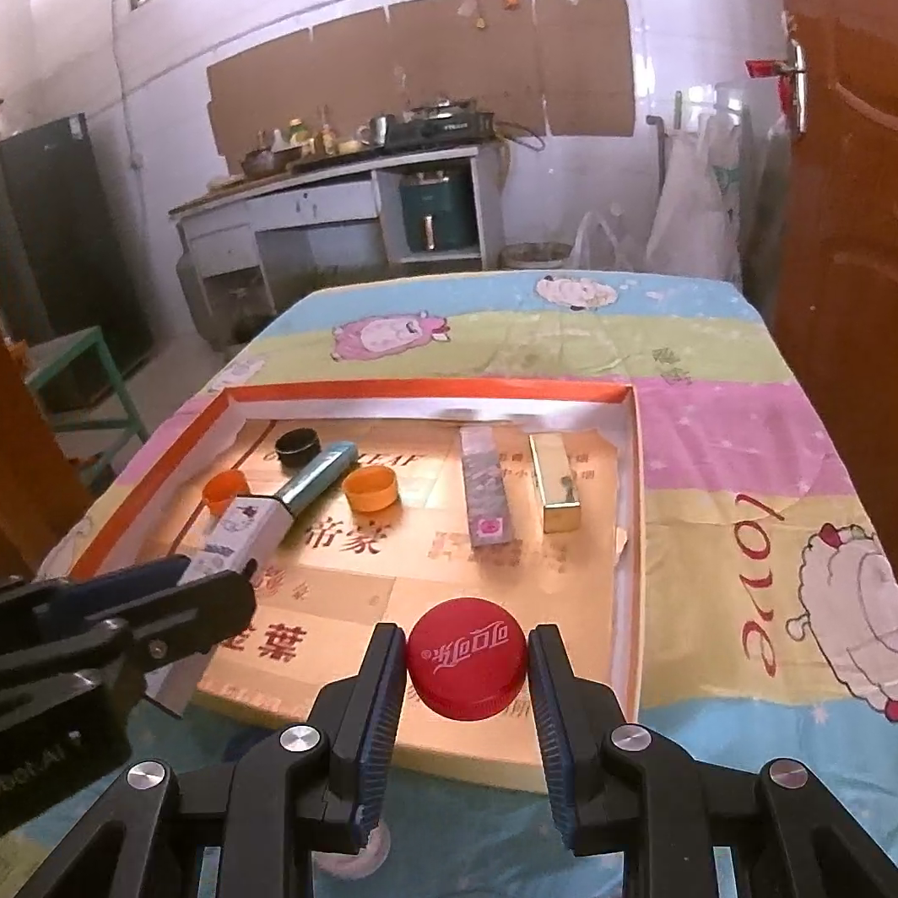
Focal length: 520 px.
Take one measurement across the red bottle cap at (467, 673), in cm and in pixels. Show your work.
Real span ≈ 3.1 cm
Edges: (467, 597), (467, 722)
Span in the image = 722 − 597 = 125 px
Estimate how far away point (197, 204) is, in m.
1.505
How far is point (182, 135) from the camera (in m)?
1.740
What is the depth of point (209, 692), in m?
0.177
